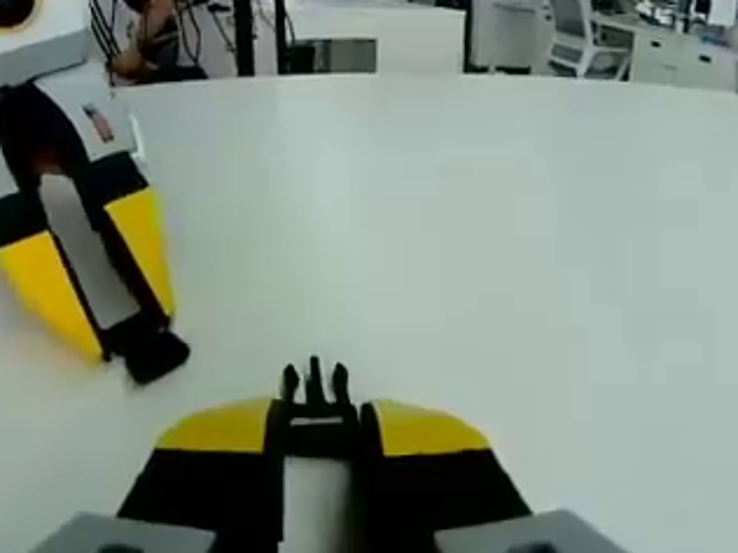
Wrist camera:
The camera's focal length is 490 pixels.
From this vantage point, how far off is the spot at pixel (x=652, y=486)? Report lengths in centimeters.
11.4
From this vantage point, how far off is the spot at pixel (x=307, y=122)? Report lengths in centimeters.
38.1
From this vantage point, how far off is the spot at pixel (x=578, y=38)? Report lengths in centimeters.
277.9
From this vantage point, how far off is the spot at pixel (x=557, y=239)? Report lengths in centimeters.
23.1
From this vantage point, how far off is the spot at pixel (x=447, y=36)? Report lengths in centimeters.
190.2
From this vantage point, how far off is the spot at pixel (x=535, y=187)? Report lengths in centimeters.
28.5
